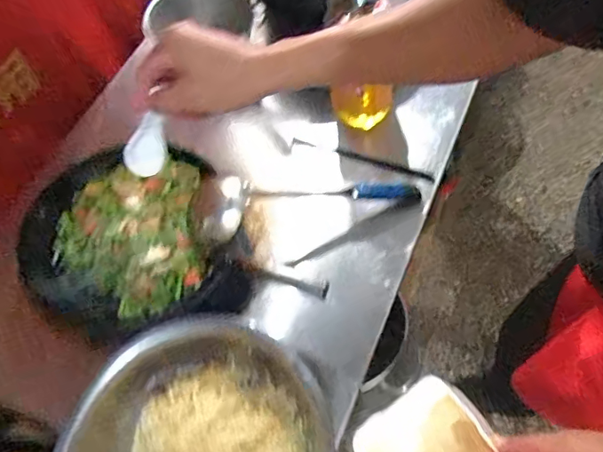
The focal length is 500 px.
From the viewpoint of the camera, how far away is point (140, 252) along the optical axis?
78.5cm

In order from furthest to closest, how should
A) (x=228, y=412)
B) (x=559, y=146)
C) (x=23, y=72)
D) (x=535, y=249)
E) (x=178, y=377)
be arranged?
1. (x=559, y=146)
2. (x=535, y=249)
3. (x=23, y=72)
4. (x=178, y=377)
5. (x=228, y=412)

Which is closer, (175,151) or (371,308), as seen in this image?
(371,308)

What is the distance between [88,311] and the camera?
2.573 feet

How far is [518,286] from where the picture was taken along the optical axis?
1508 millimetres

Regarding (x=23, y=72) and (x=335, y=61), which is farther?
(x=23, y=72)

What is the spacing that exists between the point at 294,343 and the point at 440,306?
87.7cm

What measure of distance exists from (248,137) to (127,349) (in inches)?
16.35

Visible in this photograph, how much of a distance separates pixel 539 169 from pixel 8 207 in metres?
1.591

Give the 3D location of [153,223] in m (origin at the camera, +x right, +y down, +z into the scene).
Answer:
(-0.226, -0.004, 0.807)

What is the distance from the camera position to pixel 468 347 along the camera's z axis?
1.451 metres

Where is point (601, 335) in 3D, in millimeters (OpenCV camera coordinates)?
(344, 125, 535)

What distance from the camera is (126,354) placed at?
667mm

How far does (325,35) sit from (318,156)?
49.1 cm

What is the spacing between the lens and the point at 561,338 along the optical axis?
2.040ft

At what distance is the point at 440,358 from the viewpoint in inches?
56.91

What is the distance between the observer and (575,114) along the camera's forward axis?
1799 millimetres

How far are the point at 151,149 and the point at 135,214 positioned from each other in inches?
10.28

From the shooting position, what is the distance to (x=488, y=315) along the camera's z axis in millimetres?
1483

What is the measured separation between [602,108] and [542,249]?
2.164ft

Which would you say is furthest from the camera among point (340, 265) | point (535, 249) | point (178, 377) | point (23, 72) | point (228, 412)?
point (535, 249)

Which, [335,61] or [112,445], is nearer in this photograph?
[335,61]

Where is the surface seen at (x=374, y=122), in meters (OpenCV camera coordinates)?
(0.137, -0.192, 0.920)
